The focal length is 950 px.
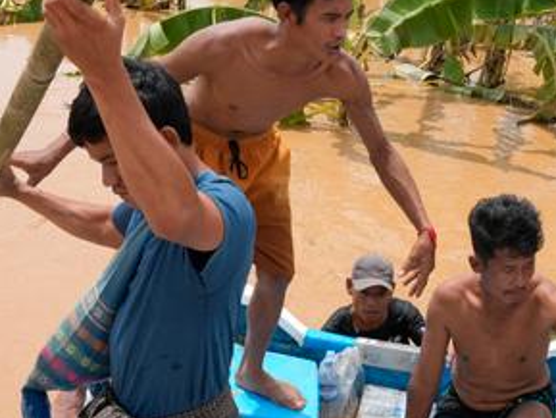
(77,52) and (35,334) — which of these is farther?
(35,334)

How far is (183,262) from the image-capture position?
1878 mm

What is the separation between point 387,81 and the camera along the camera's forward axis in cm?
1067

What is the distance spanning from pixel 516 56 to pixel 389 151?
33.1 ft

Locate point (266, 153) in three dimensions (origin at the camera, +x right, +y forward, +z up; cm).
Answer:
(-3, 357, 20)

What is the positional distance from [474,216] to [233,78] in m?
1.06

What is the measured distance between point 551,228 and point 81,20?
19.5 feet

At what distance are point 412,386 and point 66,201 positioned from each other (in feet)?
4.19

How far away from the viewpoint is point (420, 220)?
3.41 m

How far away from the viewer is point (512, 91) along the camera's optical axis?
1050 centimetres

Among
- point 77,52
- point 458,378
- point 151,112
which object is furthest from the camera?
point 458,378

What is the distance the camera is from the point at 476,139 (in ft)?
29.2

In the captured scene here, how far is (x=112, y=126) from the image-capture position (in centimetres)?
156

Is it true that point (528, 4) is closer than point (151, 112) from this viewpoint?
No

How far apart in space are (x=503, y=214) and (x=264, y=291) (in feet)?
3.52

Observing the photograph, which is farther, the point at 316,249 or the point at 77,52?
the point at 316,249

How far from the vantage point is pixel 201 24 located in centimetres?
772

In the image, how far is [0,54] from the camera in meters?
10.4

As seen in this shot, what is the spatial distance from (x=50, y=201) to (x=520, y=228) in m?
1.33

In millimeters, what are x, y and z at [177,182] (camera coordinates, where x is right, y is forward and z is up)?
(-159, 1610, 42)

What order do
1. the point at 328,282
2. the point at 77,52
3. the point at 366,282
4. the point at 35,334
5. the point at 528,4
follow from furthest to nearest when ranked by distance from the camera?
the point at 528,4, the point at 328,282, the point at 35,334, the point at 366,282, the point at 77,52

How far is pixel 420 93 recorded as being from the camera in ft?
34.0

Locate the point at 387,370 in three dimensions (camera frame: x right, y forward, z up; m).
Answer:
(0.45, 3.82, -0.66)
